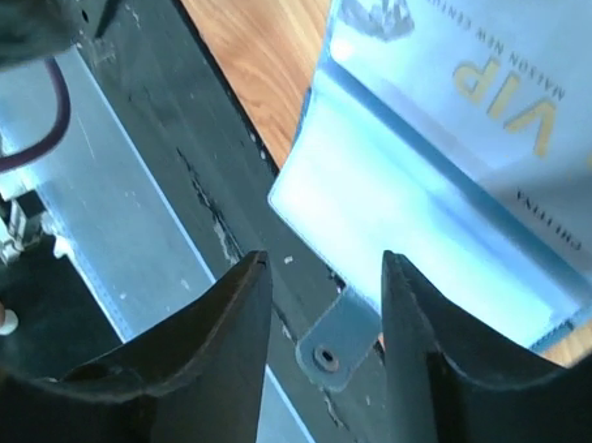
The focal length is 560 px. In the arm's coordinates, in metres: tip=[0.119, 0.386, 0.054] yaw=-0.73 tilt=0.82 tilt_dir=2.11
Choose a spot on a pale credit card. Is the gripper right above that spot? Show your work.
Pale credit card: at (578, 104)
Where the gripper would land: (383, 206)
Error right in the image: about 0.048 m
Error up in the image: about 0.053 m
Image right, in the arm's axes = (cos(yaw), sin(yaw)) = (cos(-0.73), sin(-0.73)) = (0.745, -0.667)
Image up, in the arm's axes = (-sin(yaw), cos(yaw)) = (0.667, 0.745)
Move = error right * image right + error up * image up = 0.048 * (0.745, -0.667) + 0.053 * (0.667, 0.745) = (0.071, 0.007) m
Goal = tip + move = (0.119, 0.386) + (0.071, 0.007) = (0.190, 0.393) m
Distance to move = sqrt(0.071^2 + 0.007^2) = 0.071 m
Lined up (within 0.02 m)? 0.071 >= 0.02, so no
